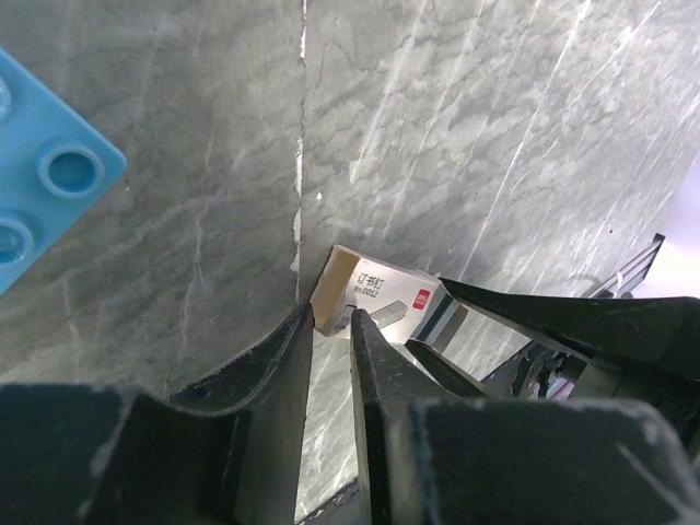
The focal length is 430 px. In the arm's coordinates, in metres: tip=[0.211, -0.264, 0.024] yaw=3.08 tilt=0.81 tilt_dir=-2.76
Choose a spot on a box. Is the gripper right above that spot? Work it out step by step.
Box: pixel (376, 295)
Where the gripper would land: (329, 314)
Gap right in the picture ≈ 0.020 m
Gap up in the picture ≈ 0.000 m
Picture right, in the arm's axes = (cos(yaw), sin(yaw)) = (cos(3.08), sin(3.08)) = (-0.998, 0.062)
Picture up, in the arm's axes = (-sin(yaw), cos(yaw)) = (-0.062, -0.998)
Move = gap right * picture right + gap up * picture up = 0.020 * (-0.998, 0.062) + 0.000 * (-0.062, -0.998) = (-0.020, 0.001) m
Goal = tip + move = (0.211, -0.264) + (-0.020, 0.001) = (0.191, -0.263) m
Distance to move = sqrt((-0.020)^2 + 0.001^2) = 0.02002 m
Lined up (within 0.02 m)? 0.02002 >= 0.02, so no
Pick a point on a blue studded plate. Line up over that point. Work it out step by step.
Blue studded plate: pixel (45, 186)
Where the gripper would land: (329, 314)
Gap right in the picture ≈ -0.067 m
Gap up in the picture ≈ 0.069 m
Picture right, in the arm's axes = (cos(yaw), sin(yaw)) = (cos(3.08), sin(3.08)) = (-0.998, 0.062)
Picture up, in the arm's axes = (-sin(yaw), cos(yaw)) = (-0.062, -0.998)
Move = gap right * picture right + gap up * picture up = -0.067 * (-0.998, 0.062) + 0.069 * (-0.062, -0.998) = (0.063, -0.073) m
Goal = tip + move = (0.211, -0.264) + (0.063, -0.073) = (0.274, -0.337) m
Distance to move = sqrt(0.063^2 + (-0.073)^2) = 0.096 m
Lined up before the move (within 0.02 m)? 0.096 >= 0.02, so no
